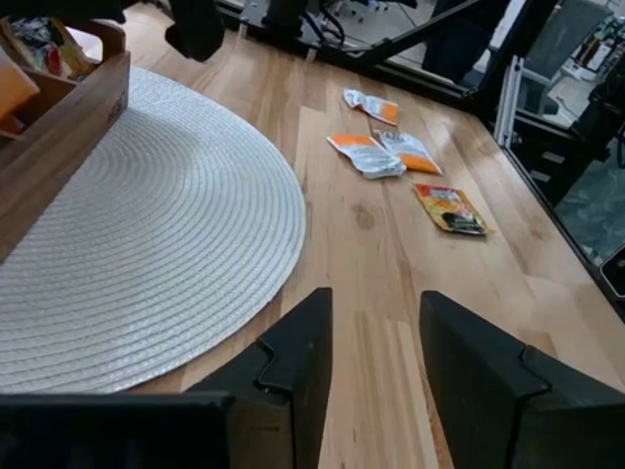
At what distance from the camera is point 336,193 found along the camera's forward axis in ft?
1.26

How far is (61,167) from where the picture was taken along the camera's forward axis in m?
0.28

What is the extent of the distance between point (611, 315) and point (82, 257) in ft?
1.40

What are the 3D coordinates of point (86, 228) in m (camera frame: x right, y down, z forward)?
(-0.134, -0.003, 0.263)

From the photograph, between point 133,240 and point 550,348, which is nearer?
point 133,240

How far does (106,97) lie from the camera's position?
328 millimetres

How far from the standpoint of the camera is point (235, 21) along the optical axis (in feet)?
2.20

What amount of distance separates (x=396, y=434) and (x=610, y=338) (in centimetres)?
24.5

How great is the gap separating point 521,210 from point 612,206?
2715mm

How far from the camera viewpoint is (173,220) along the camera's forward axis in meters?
0.29

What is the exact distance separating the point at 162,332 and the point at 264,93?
1.185ft

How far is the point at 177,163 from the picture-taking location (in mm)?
342

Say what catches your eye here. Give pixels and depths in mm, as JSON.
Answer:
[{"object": "loose sachets", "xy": [373, 146], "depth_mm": 479}]

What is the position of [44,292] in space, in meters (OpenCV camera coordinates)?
(-0.134, 0.029, 0.222)

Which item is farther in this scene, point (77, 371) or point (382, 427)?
point (382, 427)

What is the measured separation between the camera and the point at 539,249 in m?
0.42

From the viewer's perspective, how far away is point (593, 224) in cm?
272.6

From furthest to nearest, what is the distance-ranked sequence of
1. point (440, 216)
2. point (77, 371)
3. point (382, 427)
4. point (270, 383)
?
point (440, 216) → point (382, 427) → point (77, 371) → point (270, 383)
